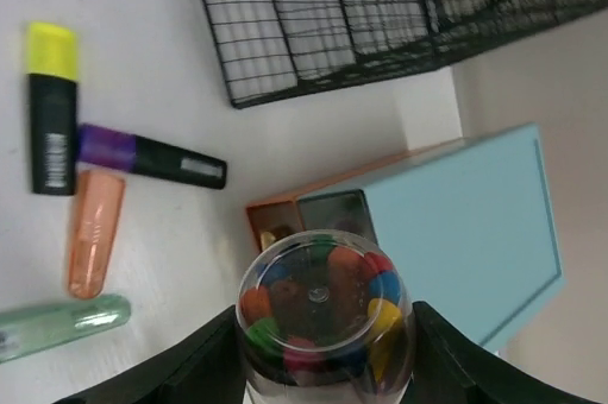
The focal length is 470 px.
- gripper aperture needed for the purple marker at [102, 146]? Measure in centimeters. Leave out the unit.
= 2.5
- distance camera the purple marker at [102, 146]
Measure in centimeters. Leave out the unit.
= 30.3
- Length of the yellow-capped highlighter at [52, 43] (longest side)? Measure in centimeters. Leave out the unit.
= 10.3
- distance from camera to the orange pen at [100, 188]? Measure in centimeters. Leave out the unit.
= 30.4
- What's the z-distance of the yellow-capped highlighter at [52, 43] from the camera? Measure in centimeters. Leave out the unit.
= 28.5
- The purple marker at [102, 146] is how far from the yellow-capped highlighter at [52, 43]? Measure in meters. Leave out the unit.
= 0.066
